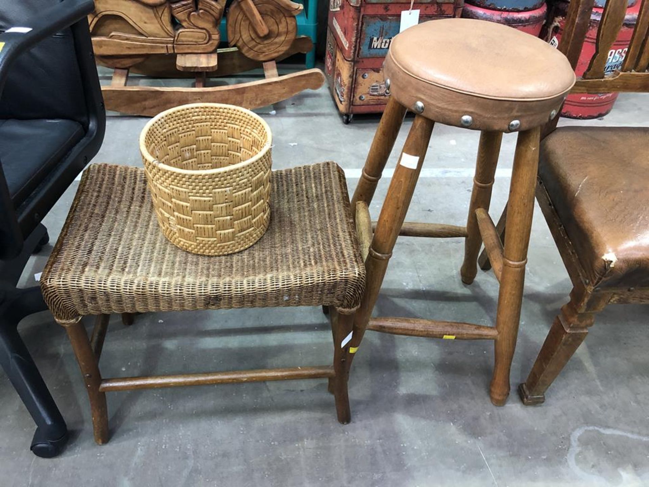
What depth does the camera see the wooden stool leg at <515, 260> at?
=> 135.0 cm
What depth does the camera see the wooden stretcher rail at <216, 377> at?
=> 134.9 cm
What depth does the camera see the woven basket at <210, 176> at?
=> 112.7 cm
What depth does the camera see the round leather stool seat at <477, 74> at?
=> 113.2 cm
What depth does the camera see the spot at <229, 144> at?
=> 131.5 cm
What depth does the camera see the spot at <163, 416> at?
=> 148.1 cm
